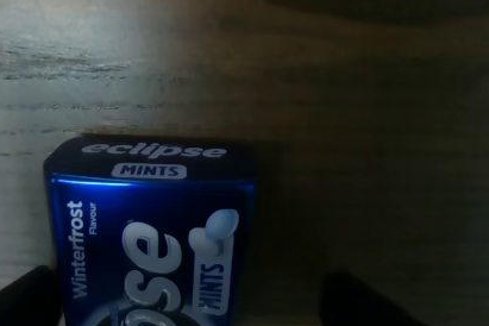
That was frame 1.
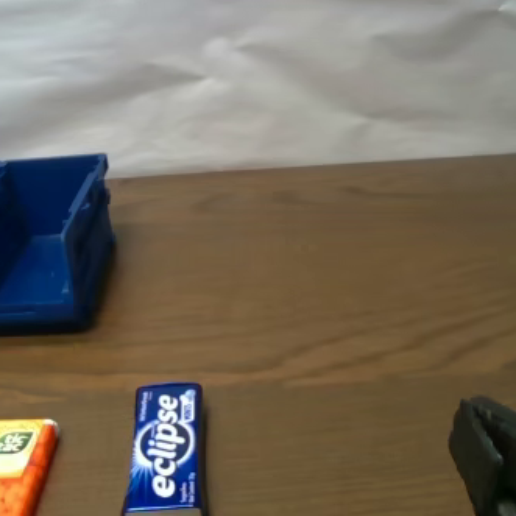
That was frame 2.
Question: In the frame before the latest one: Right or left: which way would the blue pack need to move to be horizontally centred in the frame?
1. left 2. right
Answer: 2. right

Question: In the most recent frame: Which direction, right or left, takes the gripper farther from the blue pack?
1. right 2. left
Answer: 1. right

